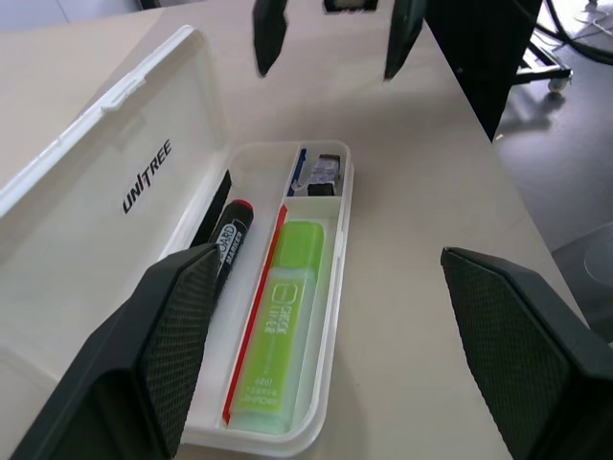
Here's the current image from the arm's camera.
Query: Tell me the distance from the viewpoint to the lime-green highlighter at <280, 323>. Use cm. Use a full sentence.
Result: Measured from the camera, the lime-green highlighter at <280, 323> is 17.2 cm away.
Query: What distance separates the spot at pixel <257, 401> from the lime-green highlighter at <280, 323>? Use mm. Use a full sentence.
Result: A straight line from the spot at pixel <257, 401> to the lime-green highlighter at <280, 323> would be 35 mm long.
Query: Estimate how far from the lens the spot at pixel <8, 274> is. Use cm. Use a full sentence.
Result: The spot at pixel <8, 274> lies at roughly 12.7 cm from the camera.
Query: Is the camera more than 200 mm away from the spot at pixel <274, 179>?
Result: yes
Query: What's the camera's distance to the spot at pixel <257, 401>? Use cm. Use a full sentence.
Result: The range from the camera to the spot at pixel <257, 401> is 15.0 cm.
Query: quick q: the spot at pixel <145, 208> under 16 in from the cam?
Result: yes
